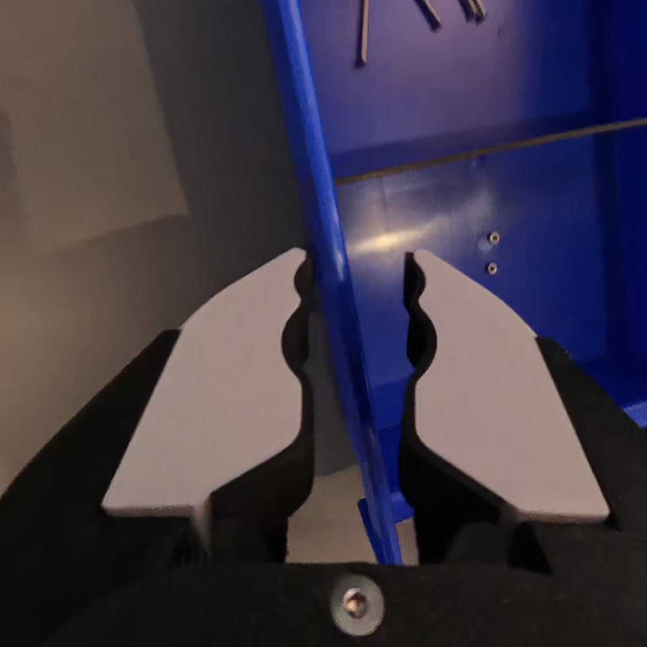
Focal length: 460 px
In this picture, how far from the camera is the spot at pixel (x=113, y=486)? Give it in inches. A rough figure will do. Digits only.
3

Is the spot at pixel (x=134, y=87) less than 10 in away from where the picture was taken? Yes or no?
yes

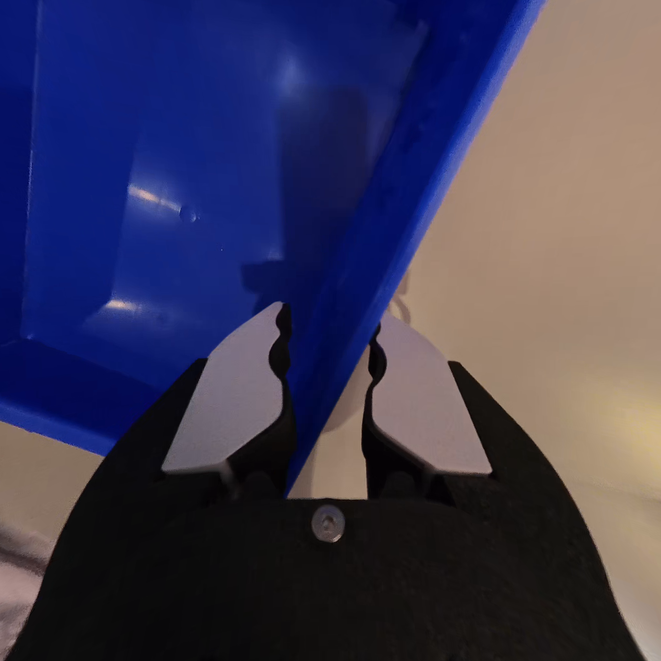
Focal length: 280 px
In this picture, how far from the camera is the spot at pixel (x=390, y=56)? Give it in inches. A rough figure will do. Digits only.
5

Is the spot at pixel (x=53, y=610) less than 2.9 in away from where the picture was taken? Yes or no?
yes

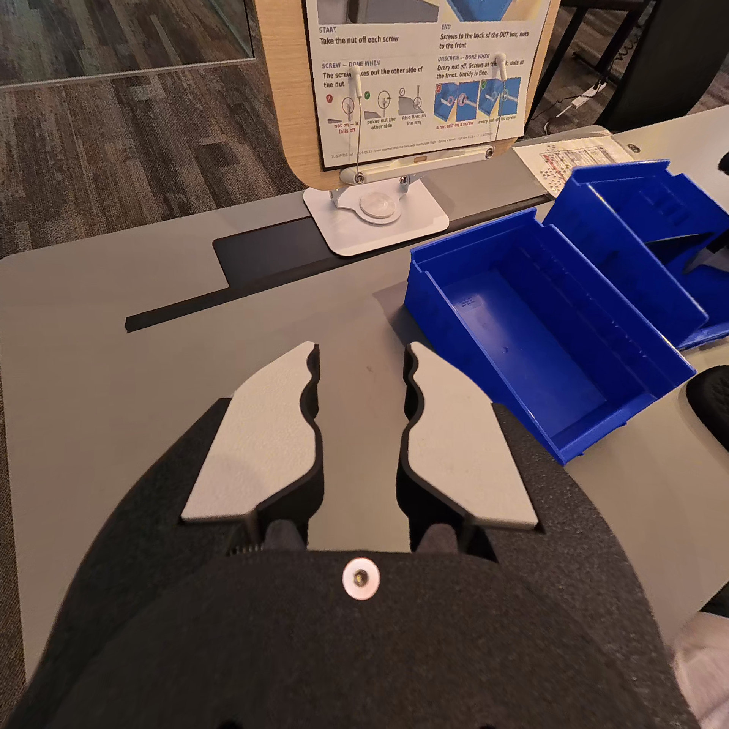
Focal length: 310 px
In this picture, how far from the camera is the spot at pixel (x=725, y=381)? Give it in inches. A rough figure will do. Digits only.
17

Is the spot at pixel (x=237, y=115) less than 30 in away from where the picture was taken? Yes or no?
no

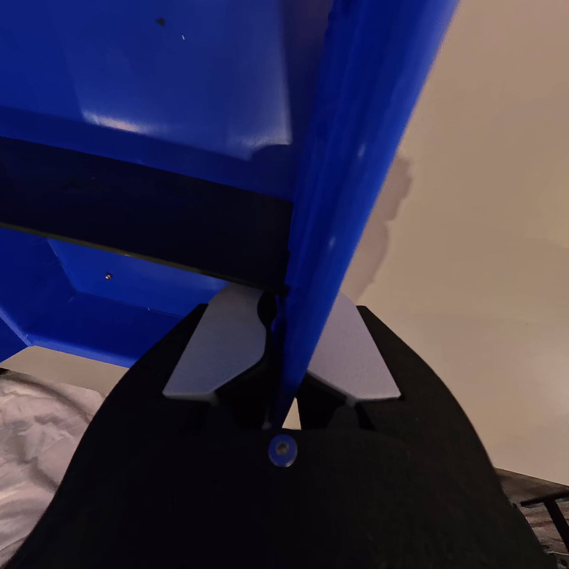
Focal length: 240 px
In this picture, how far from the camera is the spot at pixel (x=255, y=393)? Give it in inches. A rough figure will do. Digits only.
3

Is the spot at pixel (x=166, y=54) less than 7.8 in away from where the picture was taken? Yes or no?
yes

